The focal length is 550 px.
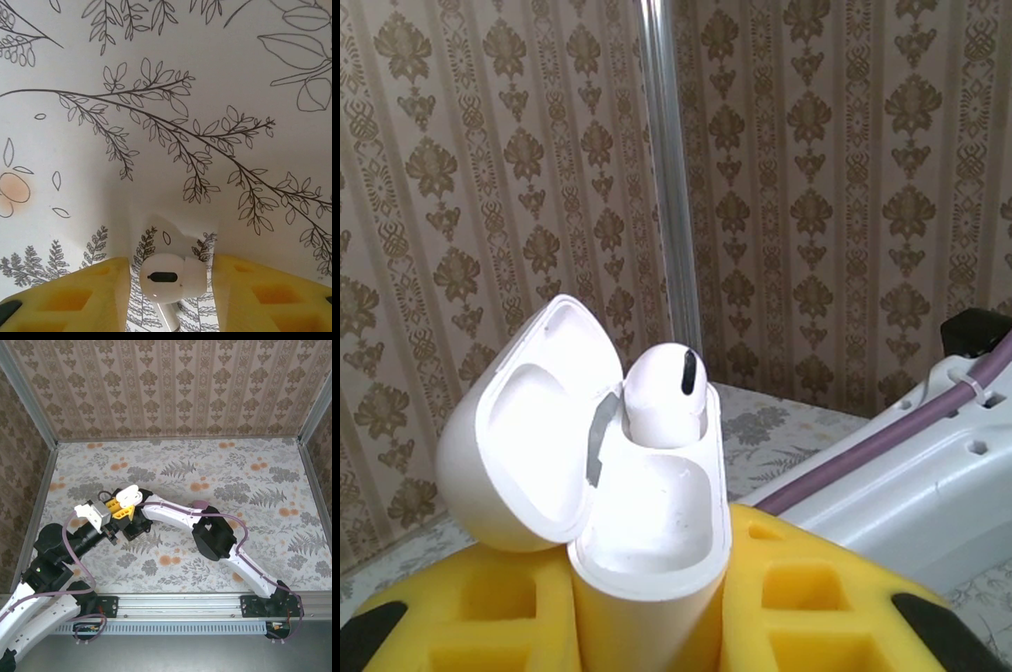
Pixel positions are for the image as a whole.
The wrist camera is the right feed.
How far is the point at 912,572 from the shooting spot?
0.625 ft

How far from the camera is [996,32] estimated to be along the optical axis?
0.64 meters

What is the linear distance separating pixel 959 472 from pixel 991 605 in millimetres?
426

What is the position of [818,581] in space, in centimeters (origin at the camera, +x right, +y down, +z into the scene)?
(1.8, 3.1, 7.0)

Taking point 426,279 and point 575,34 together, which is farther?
point 575,34

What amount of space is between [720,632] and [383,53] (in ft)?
2.37

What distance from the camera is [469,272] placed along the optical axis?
71.7 centimetres

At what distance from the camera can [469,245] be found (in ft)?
2.33

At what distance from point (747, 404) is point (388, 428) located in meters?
0.54

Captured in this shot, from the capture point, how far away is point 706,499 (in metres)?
0.08

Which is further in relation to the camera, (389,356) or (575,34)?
(575,34)

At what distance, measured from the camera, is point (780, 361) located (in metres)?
0.98

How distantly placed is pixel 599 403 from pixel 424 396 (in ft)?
2.22

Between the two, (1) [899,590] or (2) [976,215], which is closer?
(1) [899,590]

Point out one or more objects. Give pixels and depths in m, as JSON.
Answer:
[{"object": "lid", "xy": [528, 435], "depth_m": 0.072}, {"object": "white charging case", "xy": [647, 525], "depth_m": 0.075}]

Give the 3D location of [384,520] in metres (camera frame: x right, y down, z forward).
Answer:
(-0.372, 0.235, 0.665)

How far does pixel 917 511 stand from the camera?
181 mm

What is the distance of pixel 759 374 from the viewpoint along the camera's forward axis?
101.6 centimetres
